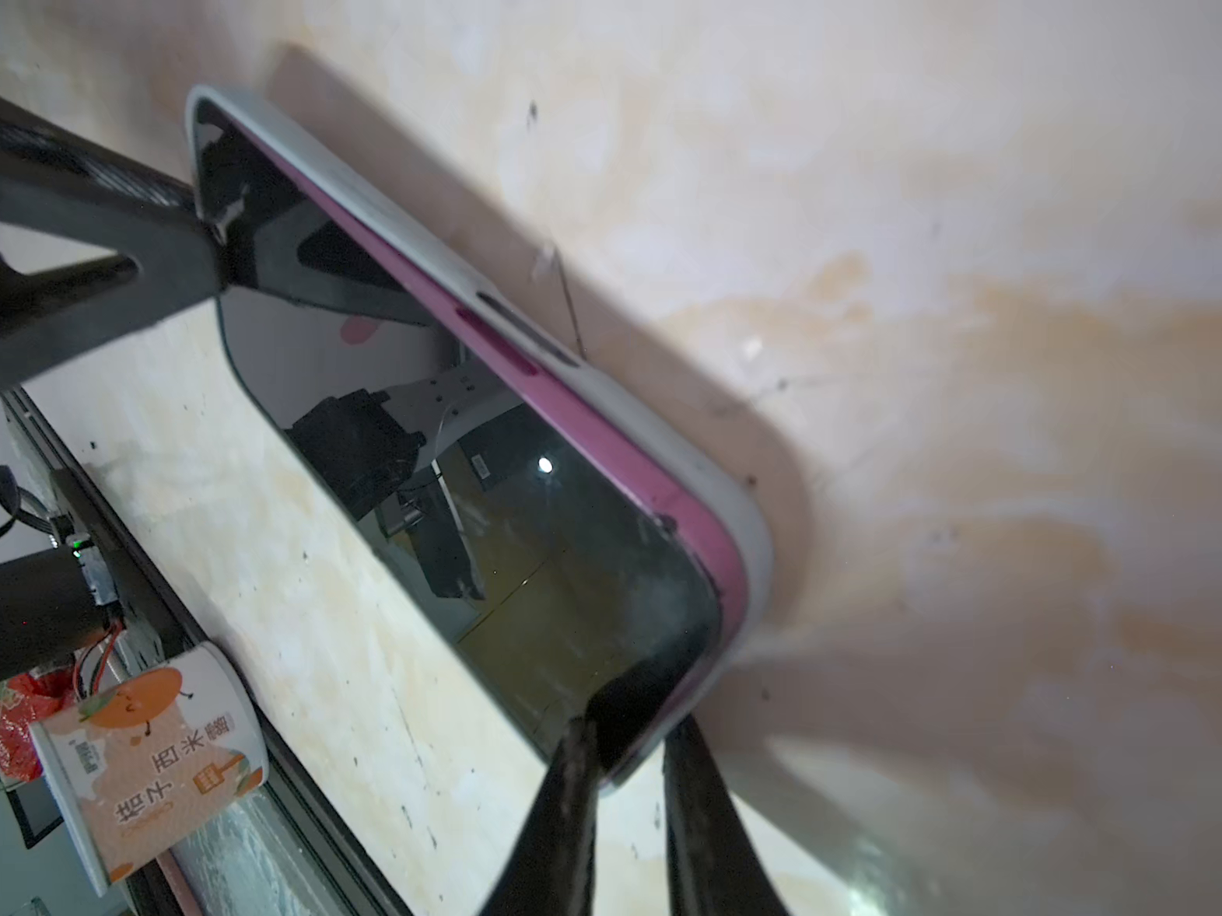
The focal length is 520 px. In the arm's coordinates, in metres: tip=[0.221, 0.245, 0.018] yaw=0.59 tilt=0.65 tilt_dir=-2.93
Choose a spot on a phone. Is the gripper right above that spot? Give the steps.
Phone: at (548, 494)
Spot straight below the gripper: (621, 741)
Error right in the image: about -0.010 m
Error up in the image: about 0.044 m
Image right, in the arm's axes = (cos(yaw), sin(yaw)) = (cos(0.59), sin(0.59)) = (0.831, 0.556)
Image up, in the arm's axes = (-sin(yaw), cos(yaw)) = (-0.556, 0.831)
Move = error right * image right + error up * image up = -0.010 * (0.831, 0.556) + 0.044 * (-0.556, 0.831) = (-0.033, 0.031) m
Target = tip + move = (0.221, 0.245) + (-0.033, 0.031) = (0.188, 0.276) m
Length of the move = sqrt((-0.033)^2 + 0.031^2) = 0.045 m
Lined up (within 0.02 m)? 0.045 >= 0.02, so no
